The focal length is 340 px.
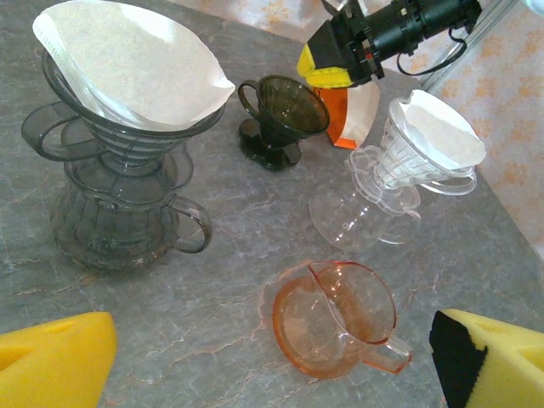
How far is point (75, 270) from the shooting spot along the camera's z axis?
28.9 centimetres

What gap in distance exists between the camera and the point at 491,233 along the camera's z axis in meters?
0.62

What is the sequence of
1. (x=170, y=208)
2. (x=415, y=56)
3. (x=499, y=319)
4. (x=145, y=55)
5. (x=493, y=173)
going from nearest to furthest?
(x=145, y=55)
(x=170, y=208)
(x=499, y=319)
(x=493, y=173)
(x=415, y=56)

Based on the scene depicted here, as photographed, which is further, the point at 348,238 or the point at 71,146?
the point at 348,238

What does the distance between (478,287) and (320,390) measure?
0.34 meters

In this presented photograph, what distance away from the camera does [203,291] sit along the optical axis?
328mm

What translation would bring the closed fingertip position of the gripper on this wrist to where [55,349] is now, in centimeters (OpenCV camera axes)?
(-4.6, -0.4, -2.3)

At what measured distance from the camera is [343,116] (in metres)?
0.53

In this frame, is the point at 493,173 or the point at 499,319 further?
the point at 493,173

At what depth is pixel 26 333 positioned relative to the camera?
0.08 meters

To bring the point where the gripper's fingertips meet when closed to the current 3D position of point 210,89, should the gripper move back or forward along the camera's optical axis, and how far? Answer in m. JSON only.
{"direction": "forward", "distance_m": 0.116}

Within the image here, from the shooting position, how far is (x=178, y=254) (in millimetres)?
337

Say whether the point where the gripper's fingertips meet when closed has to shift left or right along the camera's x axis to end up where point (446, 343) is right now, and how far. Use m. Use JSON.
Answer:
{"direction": "right", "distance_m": 0.045}

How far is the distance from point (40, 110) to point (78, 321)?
0.14m

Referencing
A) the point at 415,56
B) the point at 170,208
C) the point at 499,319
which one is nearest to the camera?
the point at 170,208

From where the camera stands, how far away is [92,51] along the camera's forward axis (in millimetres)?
183

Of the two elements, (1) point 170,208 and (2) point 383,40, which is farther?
(2) point 383,40

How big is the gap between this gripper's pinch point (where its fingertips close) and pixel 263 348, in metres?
0.25

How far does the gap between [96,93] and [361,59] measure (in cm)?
32.7

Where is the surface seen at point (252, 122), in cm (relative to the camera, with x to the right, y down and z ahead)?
(-2.3, -11.8, 48.2)

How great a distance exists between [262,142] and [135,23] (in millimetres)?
258

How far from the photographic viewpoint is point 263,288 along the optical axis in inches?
14.05

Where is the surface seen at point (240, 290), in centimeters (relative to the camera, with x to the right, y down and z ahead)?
(-2.9, 8.8, 34.5)

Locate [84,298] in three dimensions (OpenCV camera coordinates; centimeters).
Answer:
(-15.5, 7.9, 28.0)

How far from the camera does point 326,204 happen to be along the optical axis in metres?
0.43

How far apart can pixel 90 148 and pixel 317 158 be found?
0.36 meters

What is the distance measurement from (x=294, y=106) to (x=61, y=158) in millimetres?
324
